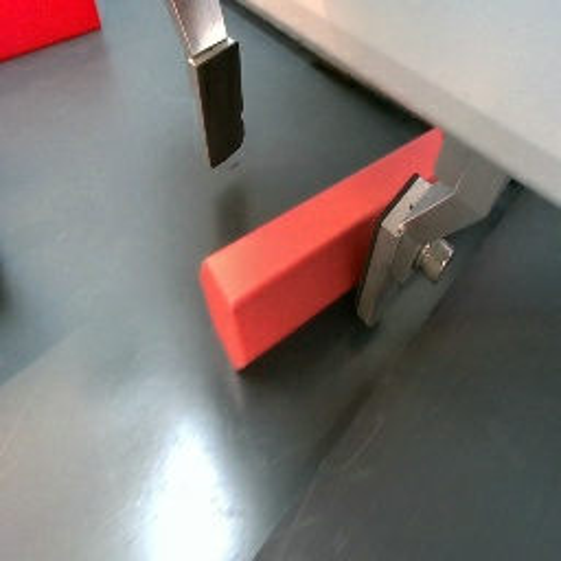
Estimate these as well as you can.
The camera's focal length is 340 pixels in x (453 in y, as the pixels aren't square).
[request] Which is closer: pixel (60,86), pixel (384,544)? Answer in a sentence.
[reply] In the comparison between pixel (60,86) and pixel (384,544), the closer to the camera is pixel (384,544).
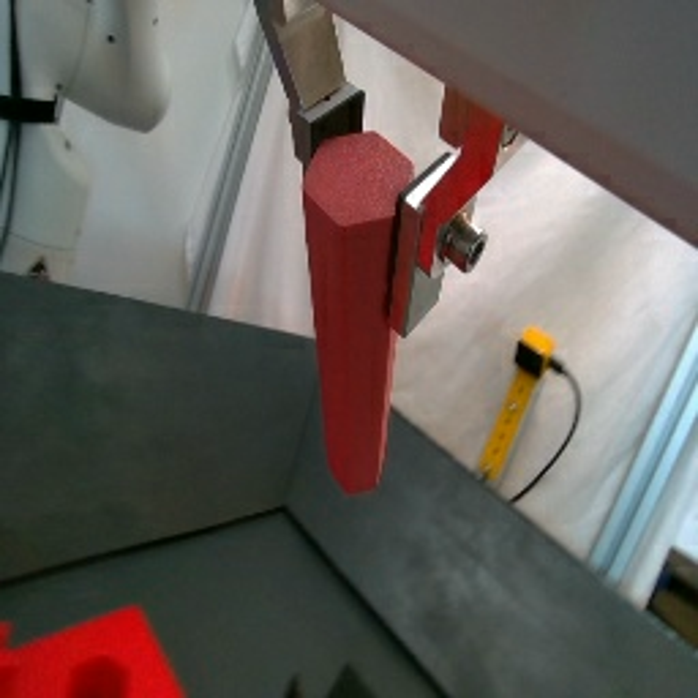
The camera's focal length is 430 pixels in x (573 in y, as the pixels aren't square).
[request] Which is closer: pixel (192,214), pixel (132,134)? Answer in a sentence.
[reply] In the comparison between pixel (192,214) and pixel (132,134), the closer to the camera is pixel (132,134).
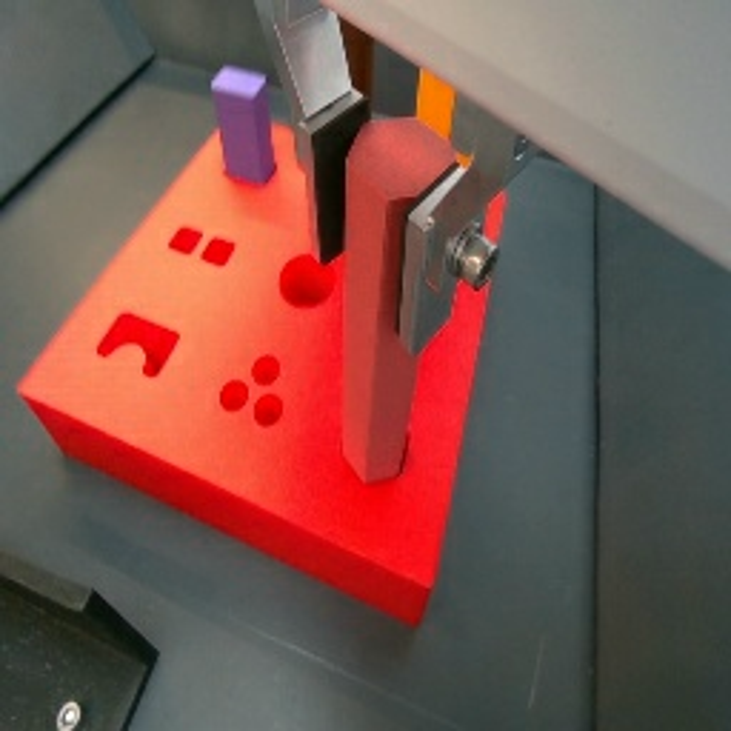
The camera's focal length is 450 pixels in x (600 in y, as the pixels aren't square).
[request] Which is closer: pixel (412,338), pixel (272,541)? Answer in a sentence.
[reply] In the comparison between pixel (412,338) and pixel (272,541), the closer to the camera is pixel (412,338).
